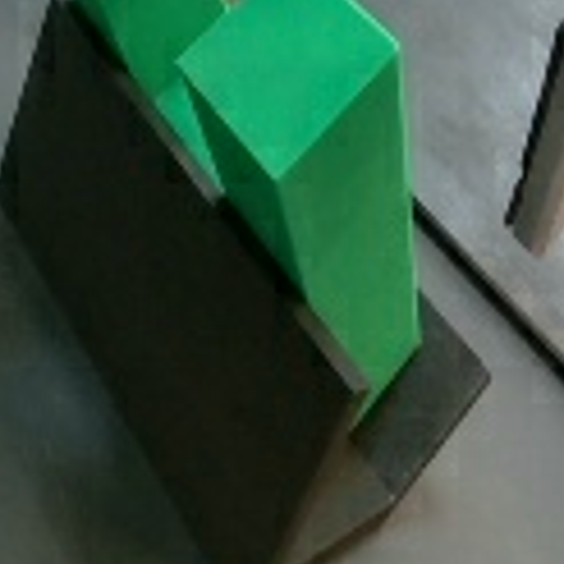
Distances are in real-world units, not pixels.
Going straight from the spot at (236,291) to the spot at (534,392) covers 8 inches.
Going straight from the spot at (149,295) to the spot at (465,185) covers 10 inches.
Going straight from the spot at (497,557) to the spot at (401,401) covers 2 inches.
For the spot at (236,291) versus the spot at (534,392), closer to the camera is the spot at (236,291).
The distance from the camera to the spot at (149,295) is 7 inches.
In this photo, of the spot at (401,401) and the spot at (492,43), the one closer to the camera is the spot at (401,401).
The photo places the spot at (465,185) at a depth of 15 inches.
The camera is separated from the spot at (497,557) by 9 inches.
